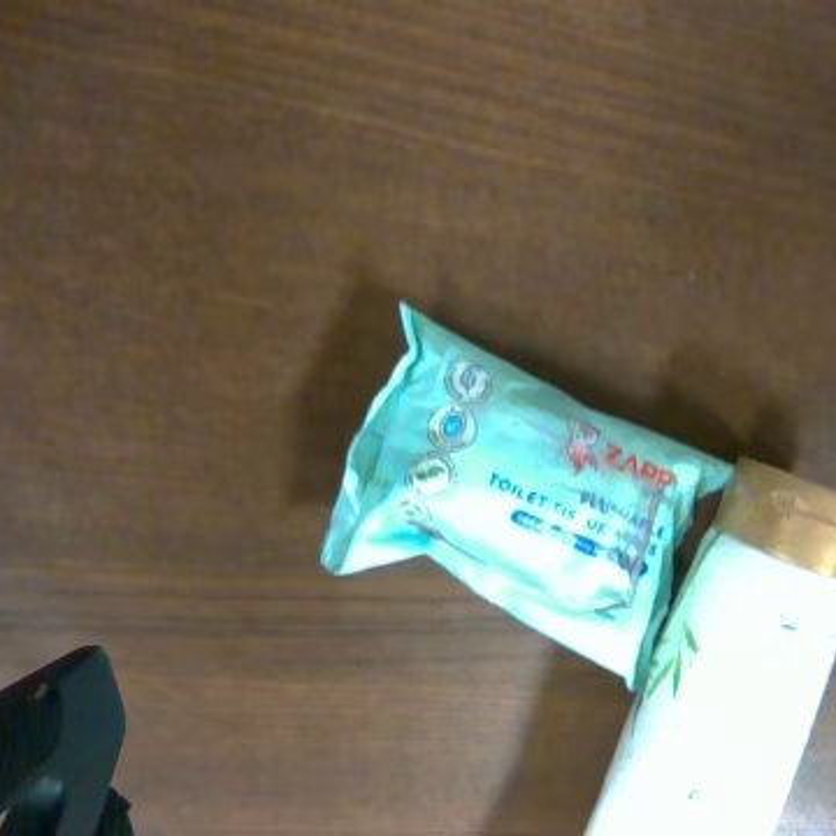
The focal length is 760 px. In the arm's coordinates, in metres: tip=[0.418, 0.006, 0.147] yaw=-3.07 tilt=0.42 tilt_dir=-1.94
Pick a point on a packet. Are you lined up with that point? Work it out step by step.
Packet: at (509, 484)
Spot straight below the gripper: (416, 505)
Offset right in the image ≈ 0.028 m
Offset up in the image ≈ 0.006 m
Image right, in the arm's axes = (cos(yaw), sin(yaw)) = (cos(-3.07), sin(-3.07)) = (-0.997, -0.072)
Image up, in the arm's axes = (-sin(yaw), cos(yaw)) = (0.072, -0.997)
Move = offset right · image right + offset up · image up = 0.028 · (-0.997, -0.072) + 0.006 · (0.072, -0.997) = (-0.027, -0.008) m
New position = tip + move = (0.418, 0.006) + (-0.027, -0.008) = (0.391, -0.002) m
Length of the move = √((-0.027)² + (-0.008)²) = 0.028 m
Lined up (within 0.02 m)? 0.028 ≥ 0.02, so no
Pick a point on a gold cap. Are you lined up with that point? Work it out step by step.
Gold cap: at (788, 514)
Spot straight below the gripper: (416, 505)
Offset right in the image ≈ 0.114 m
Offset up in the image ≈ -0.004 m
Image right, in the arm's axes = (cos(yaw), sin(yaw)) = (cos(-3.07), sin(-3.07)) = (-0.997, -0.072)
Image up, in the arm's axes = (-sin(yaw), cos(yaw)) = (0.072, -0.997)
Move = offset right · image right + offset up · image up = 0.114 · (-0.997, -0.072) + (-0.004) · (0.072, -0.997) = (-0.114, -0.004) m
New position = tip + move = (0.418, 0.006) + (-0.114, -0.004) = (0.304, 0.002) m
Length of the move = √((-0.114)² + (-0.004)²) = 0.114 m
Lined up (within 0.02 m)? 0.114 ≥ 0.02, so no
